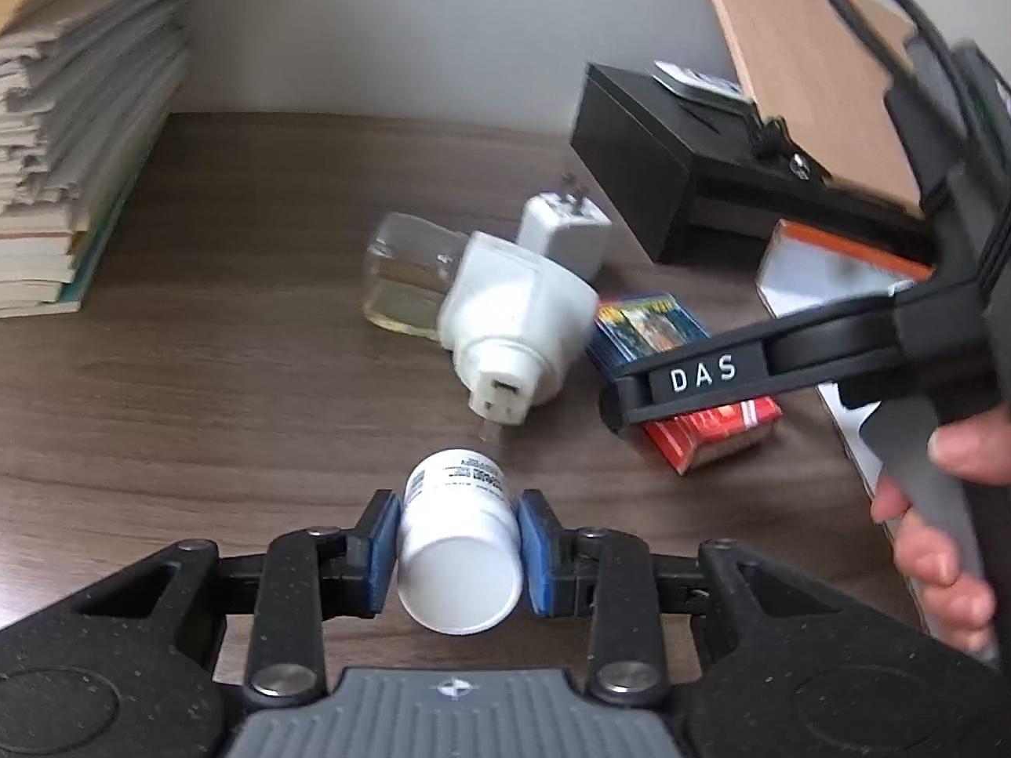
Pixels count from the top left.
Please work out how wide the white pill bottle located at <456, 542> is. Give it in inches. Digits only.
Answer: 1.0
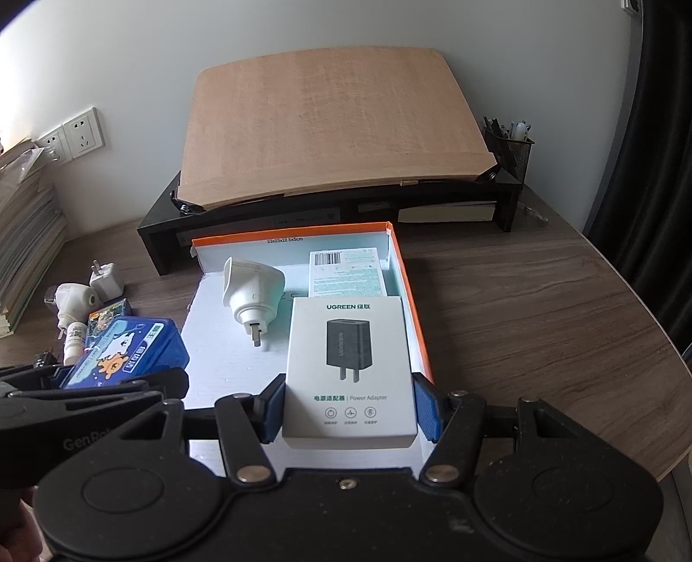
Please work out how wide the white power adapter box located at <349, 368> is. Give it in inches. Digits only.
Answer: 2.0
